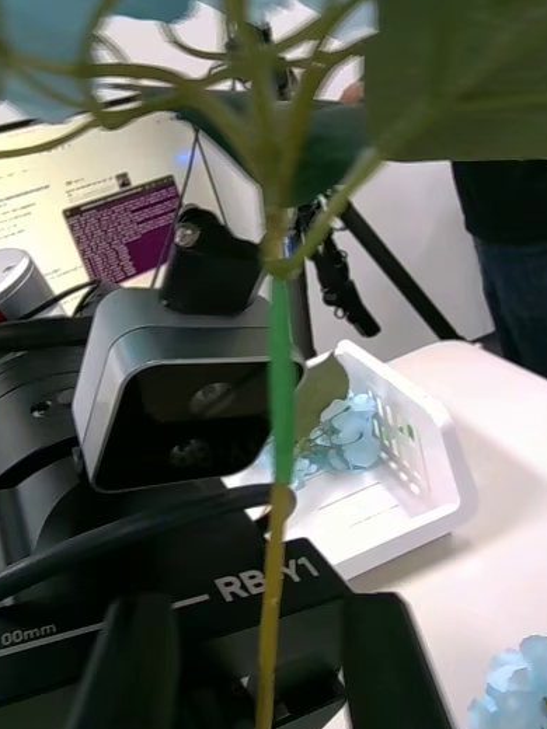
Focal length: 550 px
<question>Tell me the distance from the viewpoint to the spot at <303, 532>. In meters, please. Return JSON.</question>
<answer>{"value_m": 0.59}</answer>
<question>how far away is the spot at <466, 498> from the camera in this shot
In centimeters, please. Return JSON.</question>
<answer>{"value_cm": 51}</answer>
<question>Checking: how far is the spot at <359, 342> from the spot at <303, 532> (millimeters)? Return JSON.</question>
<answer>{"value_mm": 1734}</answer>
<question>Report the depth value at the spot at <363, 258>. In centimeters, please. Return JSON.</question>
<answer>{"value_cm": 215}</answer>
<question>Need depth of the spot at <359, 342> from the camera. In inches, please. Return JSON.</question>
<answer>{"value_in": 89}</answer>
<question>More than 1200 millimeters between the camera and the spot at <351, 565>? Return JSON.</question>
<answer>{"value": false}</answer>
